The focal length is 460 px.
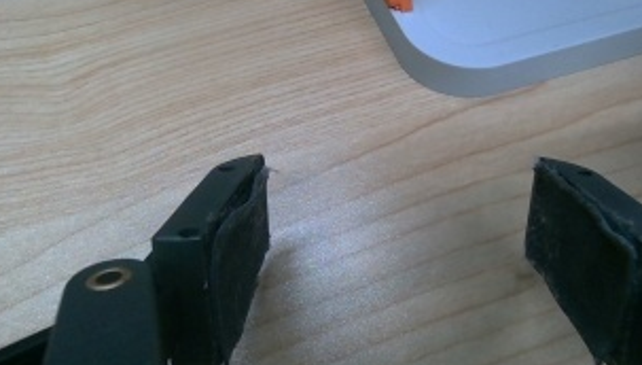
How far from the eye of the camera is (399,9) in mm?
136

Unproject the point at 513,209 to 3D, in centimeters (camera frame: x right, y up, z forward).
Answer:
(5.0, -0.7, 11.5)

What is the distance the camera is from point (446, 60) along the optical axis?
0.414ft

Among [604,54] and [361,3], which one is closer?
[604,54]

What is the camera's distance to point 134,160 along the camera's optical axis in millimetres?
128

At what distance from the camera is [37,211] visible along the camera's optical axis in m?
0.12

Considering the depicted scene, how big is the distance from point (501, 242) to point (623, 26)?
0.264 ft

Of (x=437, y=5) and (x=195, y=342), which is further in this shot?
(x=437, y=5)

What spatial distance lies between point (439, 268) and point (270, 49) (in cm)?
8.6

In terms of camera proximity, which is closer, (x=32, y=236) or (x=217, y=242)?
(x=217, y=242)

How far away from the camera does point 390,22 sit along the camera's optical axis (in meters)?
0.14

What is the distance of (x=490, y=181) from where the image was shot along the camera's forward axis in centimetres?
11.9

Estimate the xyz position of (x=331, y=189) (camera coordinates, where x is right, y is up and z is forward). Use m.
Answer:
(0.003, -0.002, 0.121)

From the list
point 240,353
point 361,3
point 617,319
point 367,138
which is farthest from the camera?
point 361,3

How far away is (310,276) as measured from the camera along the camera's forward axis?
109 mm

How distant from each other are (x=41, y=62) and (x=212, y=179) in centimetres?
10.0

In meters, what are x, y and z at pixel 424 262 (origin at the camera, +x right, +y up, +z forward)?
(0.025, -0.019, 0.109)

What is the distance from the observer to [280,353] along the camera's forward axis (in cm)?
10.1

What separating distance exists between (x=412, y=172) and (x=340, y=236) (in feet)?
0.09

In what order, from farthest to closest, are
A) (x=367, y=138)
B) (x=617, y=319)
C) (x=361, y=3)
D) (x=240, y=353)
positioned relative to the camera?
(x=361, y=3) > (x=367, y=138) > (x=240, y=353) > (x=617, y=319)

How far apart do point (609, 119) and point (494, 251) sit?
57 mm

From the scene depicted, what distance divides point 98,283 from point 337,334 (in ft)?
0.18

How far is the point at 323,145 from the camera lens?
128 millimetres
